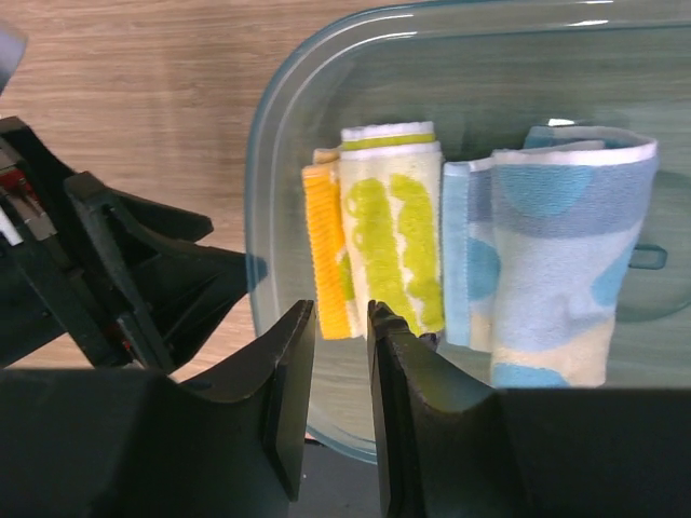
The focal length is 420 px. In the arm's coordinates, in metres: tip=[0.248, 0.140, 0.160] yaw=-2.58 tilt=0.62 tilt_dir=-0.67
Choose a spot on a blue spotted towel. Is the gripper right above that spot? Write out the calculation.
Blue spotted towel: pixel (567, 205)
Spot straight below the gripper: (380, 244)
Error right in the picture ≈ 0.088 m
Error up in the picture ≈ 0.029 m
Picture right, in the arm's axes = (cos(yaw), sin(yaw)) = (cos(-2.58), sin(-2.58)) = (-0.846, -0.533)
Picture up, in the arm's axes = (-sin(yaw), cos(yaw)) = (0.533, -0.846)
Move = error right · picture right + error up · picture up = 0.088 · (-0.846, -0.533) + 0.029 · (0.533, -0.846) = (-0.059, -0.071) m
New position = tip + move = (0.248, 0.140) + (-0.059, -0.071) = (0.189, 0.069) m
Distance to move = √((-0.059)² + (-0.071)²) = 0.092 m
Lined up (within 0.02 m)? 0.092 ≥ 0.02, so no
